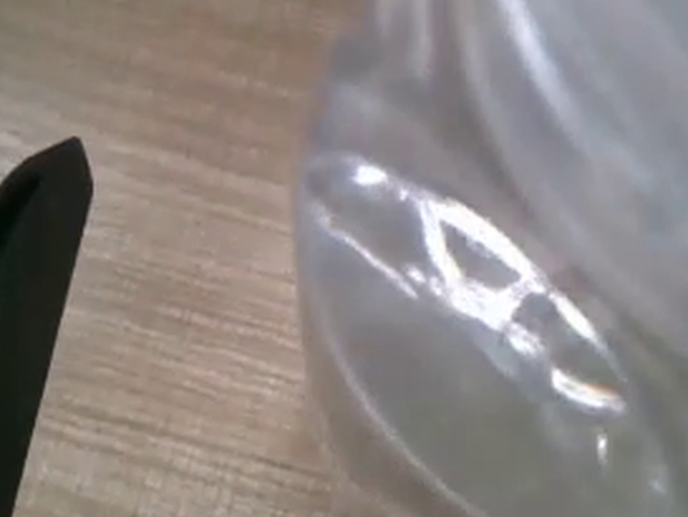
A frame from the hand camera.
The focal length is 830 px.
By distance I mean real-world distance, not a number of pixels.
point 56,177 ↔ point 245,336 distance:
11.6 cm.
point 331,432 z distance from camera:
22.0 cm.
Distance (point 61,8, point 109,79):
2.9 cm.
closest between point 56,177 and point 109,79:
Point 56,177.
point 245,336 depth value:
22.6 cm.
depth reading for point 61,8:
24.6 cm.
lens-to-point 240,296 distance:
22.8 cm.
distance from camera to point 240,228:
23.4 cm.
